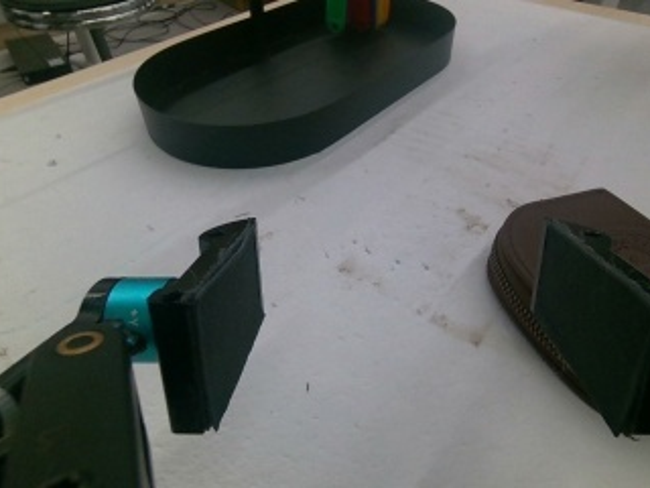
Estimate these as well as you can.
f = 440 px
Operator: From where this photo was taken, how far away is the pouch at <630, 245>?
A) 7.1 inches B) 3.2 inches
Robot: A
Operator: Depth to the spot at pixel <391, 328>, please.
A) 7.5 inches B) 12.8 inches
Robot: A
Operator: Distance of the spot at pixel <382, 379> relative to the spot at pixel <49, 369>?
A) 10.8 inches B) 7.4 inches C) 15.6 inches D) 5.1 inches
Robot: D
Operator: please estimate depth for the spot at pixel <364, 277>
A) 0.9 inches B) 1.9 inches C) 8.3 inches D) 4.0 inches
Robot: C
